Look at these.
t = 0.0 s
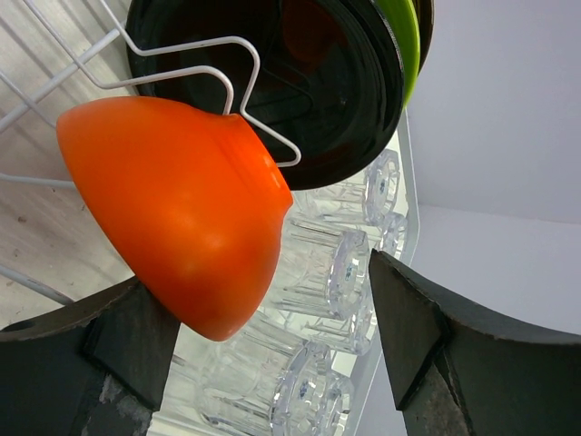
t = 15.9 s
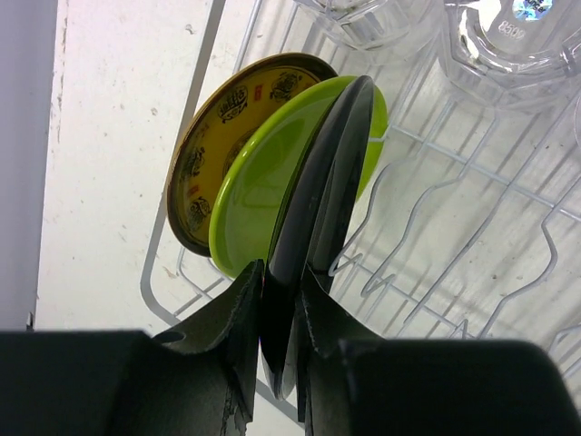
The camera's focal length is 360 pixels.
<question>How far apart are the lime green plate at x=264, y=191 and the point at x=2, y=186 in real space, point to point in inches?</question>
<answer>Around 18.0 inches, point to point.</answer>
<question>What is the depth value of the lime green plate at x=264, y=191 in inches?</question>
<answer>It's 7.4 inches away.</answer>
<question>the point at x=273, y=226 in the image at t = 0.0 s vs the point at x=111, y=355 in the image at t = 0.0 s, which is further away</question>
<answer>That's the point at x=273, y=226 in the image at t = 0.0 s.</answer>
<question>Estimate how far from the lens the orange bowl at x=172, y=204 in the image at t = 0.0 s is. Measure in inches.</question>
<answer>Depth: 3.6 inches.</answer>
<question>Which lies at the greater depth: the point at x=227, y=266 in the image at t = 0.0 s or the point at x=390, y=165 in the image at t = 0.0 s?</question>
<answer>The more distant is the point at x=390, y=165 in the image at t = 0.0 s.</answer>
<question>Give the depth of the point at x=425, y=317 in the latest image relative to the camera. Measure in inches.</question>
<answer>11.7 inches.</answer>
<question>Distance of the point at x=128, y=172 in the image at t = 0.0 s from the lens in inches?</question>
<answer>The camera is 3.5 inches from the point at x=128, y=172 in the image at t = 0.0 s.</answer>
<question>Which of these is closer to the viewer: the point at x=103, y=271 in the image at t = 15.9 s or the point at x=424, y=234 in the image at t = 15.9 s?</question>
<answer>The point at x=424, y=234 in the image at t = 15.9 s is closer to the camera.</answer>
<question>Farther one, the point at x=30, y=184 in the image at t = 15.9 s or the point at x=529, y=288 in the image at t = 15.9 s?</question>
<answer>The more distant is the point at x=30, y=184 in the image at t = 15.9 s.</answer>
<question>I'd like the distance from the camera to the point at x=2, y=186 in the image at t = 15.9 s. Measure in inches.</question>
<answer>I'd estimate 18.0 inches.</answer>
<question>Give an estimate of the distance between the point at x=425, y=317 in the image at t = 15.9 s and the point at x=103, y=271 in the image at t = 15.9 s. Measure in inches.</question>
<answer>About 16.0 inches.</answer>
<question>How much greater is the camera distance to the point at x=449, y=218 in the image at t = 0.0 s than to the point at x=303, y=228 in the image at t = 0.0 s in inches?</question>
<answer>Depth difference is 24.0 inches.</answer>
